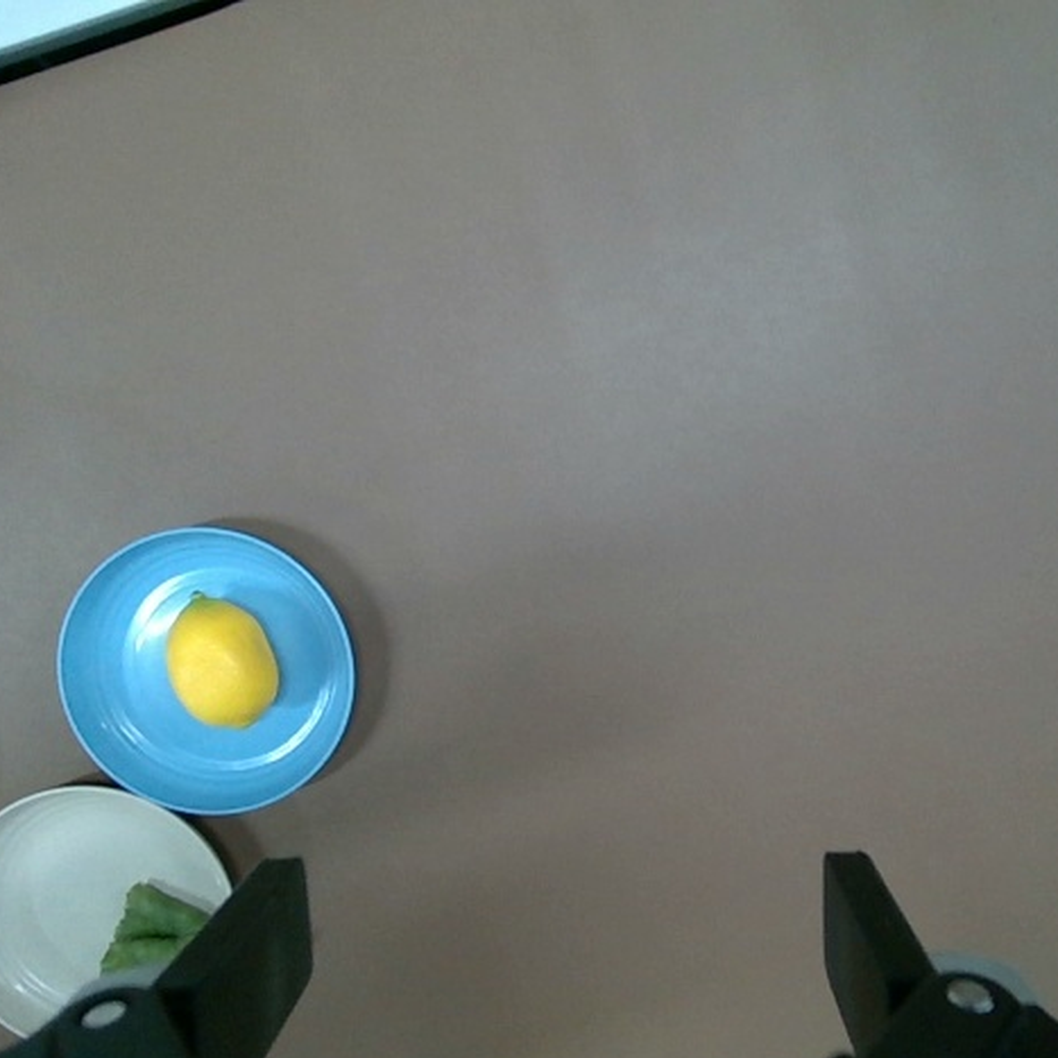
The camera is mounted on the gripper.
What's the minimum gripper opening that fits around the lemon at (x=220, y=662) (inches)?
about 3.1 inches
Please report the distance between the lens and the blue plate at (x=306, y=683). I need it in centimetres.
about 60.6 centimetres
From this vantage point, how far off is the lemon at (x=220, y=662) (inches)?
about 21.5 inches
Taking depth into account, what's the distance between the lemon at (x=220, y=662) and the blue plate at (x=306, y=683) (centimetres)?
about 7.1 centimetres
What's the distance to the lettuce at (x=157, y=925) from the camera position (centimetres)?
about 61.6 centimetres
